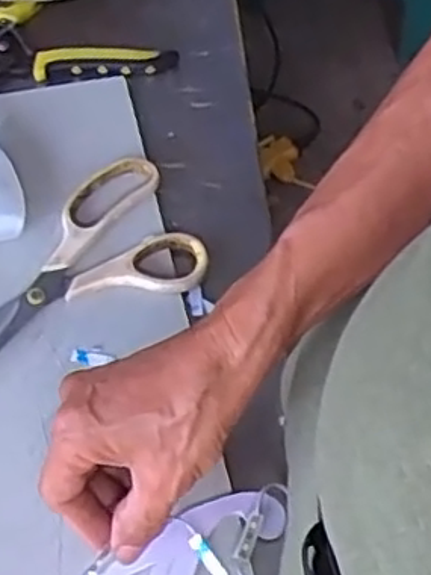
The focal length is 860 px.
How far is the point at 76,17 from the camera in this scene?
2.060ft

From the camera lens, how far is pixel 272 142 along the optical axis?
1.503 metres

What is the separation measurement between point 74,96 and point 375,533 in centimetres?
42.9

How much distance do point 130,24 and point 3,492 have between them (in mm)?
349

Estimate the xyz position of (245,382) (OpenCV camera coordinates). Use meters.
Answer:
(0.014, 0.043, 0.393)

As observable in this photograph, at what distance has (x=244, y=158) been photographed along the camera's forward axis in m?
0.600

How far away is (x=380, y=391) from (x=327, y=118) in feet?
4.435

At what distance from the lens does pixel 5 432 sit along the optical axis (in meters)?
0.490

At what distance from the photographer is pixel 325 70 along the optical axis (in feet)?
5.392

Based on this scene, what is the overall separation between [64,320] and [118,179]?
0.352 feet

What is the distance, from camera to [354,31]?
169.3 cm

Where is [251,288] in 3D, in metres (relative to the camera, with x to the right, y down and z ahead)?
(0.016, 0.001, 0.397)

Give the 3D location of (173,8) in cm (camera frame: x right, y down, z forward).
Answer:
(-3.2, -20.9, 65.7)

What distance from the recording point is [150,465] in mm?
395

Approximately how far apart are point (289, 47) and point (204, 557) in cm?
134.8

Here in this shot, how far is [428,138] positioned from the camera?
0.394m

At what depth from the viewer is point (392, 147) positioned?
1.304ft
